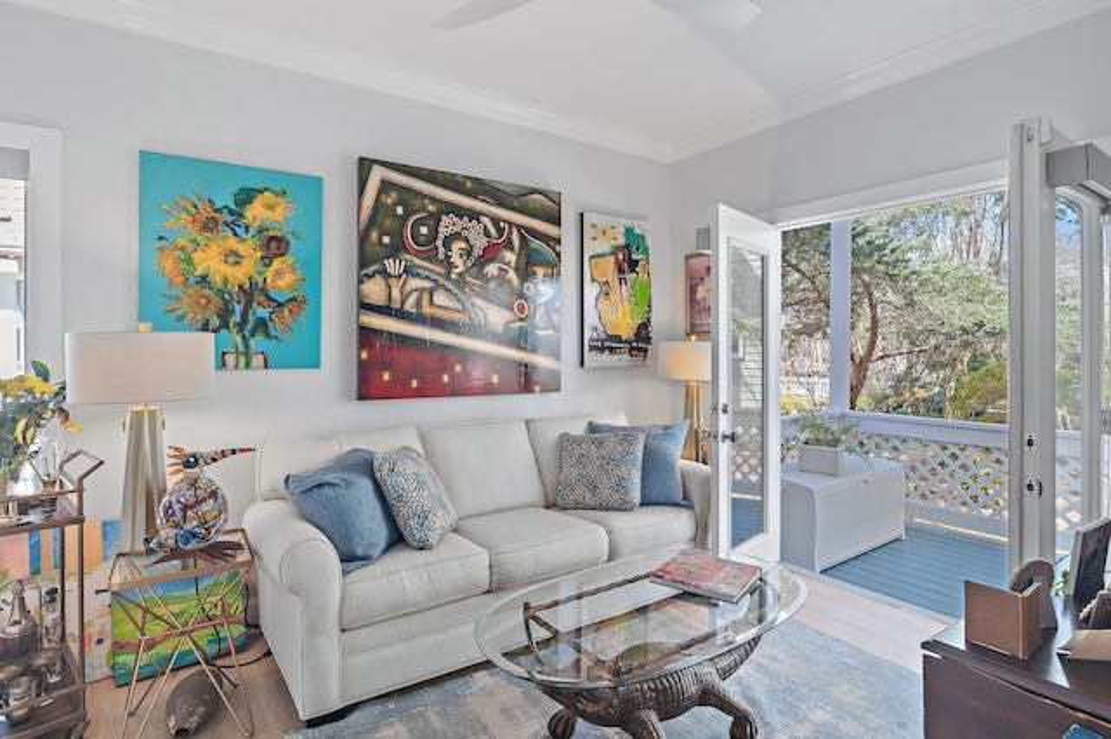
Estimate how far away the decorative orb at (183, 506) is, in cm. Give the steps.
Edge pixels: (157, 512), (228, 512)
Real span ≈ 24.2 cm
Apparent span = 228 - 157 = 71 px
Focal length ≈ 650 px
Depth = focal length · real span / apparent span = 650 · 24.2 / 71 = 221.5 cm
